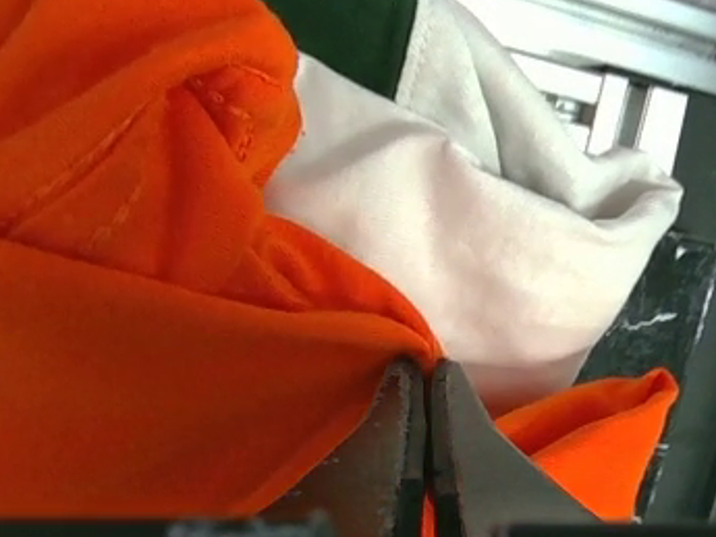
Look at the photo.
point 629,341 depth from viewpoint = 10.8in
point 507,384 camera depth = 6.9in
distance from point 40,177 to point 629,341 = 8.3in
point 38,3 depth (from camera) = 4.7in
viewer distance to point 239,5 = 5.1in
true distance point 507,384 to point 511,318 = 0.7in
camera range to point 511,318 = 6.5in
